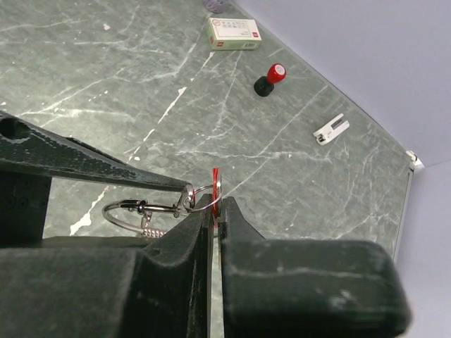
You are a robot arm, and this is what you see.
The small box at column 229, row 34 is roughly 62 millimeters across.
From where the picture was taken, the white clip at column 337, row 126 is about 647 millimeters away.
Along its longest axis, the small box at column 229, row 34 measures 116 millimeters.
The vector from the small box at column 229, row 34 to the white clip at column 337, row 126 has a length of 319 millimeters.
The distance from the camera to the small box at column 229, row 34 is 579 millimeters.
